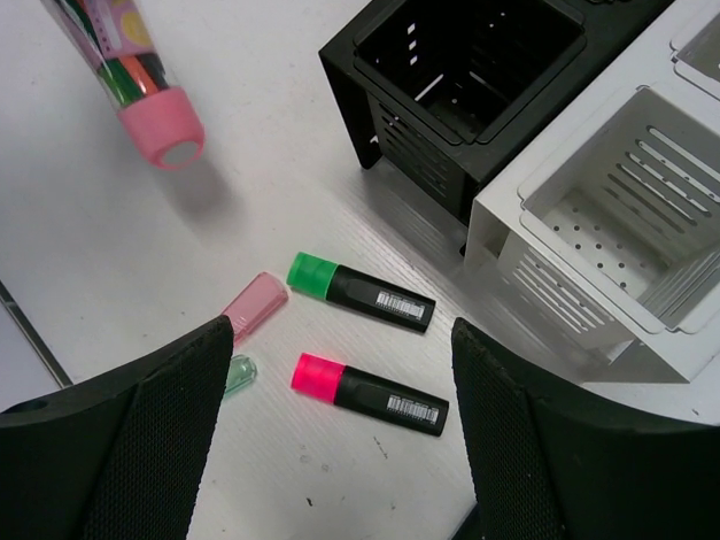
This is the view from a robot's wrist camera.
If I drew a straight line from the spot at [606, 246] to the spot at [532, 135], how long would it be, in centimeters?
12.2 cm
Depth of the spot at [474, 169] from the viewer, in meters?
0.196 m
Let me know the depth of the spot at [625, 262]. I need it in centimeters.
27.5 cm
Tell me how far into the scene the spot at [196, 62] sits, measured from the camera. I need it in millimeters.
397 mm
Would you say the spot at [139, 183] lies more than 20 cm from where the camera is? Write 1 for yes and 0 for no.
1
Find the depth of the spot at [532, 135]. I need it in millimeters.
197 mm
